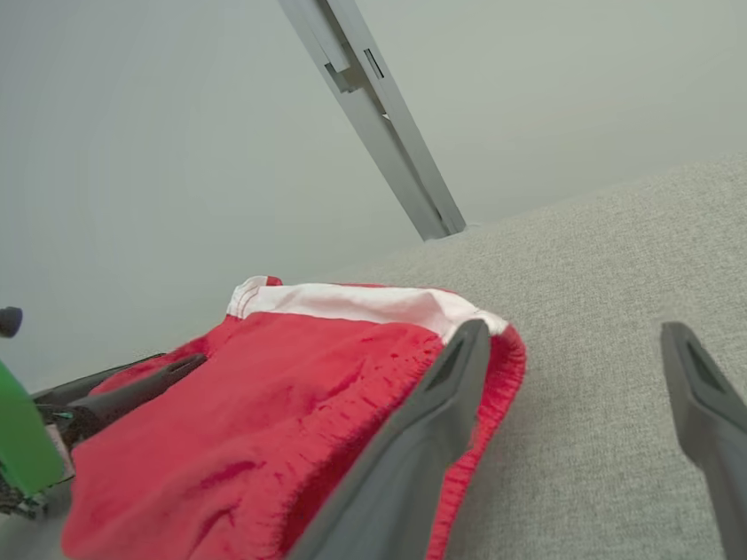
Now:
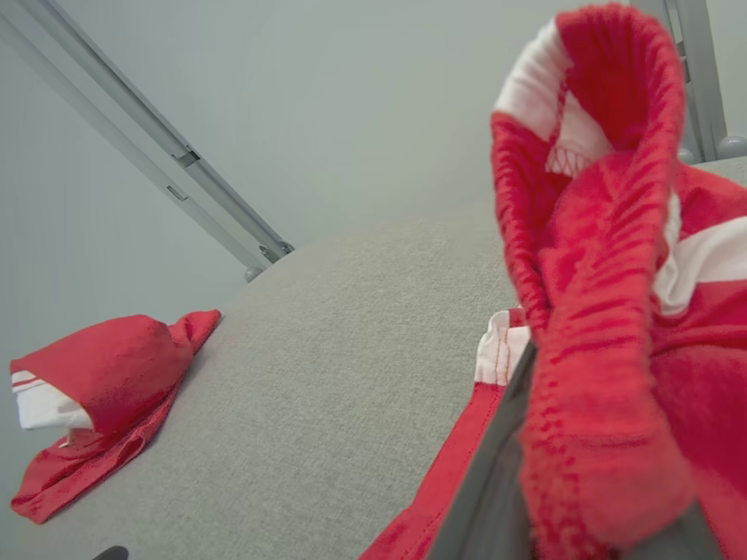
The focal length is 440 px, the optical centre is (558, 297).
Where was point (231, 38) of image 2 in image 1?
out of view
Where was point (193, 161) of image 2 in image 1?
out of view
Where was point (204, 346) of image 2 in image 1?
out of view
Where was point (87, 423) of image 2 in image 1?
out of view
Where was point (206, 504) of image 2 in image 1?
out of view
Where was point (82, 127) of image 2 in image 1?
out of view
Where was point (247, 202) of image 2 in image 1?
out of view
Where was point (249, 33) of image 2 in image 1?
out of view
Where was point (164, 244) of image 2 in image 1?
out of view
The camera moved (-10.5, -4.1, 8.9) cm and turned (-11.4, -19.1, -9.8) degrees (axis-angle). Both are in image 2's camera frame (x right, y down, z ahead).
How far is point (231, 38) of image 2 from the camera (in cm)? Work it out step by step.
Same point in image 1: out of view, so can't triangulate
Depth by eye: about 67.7 cm
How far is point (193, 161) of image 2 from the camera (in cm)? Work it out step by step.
Same point in image 1: out of view, so can't triangulate
Depth by eye: about 92.0 cm
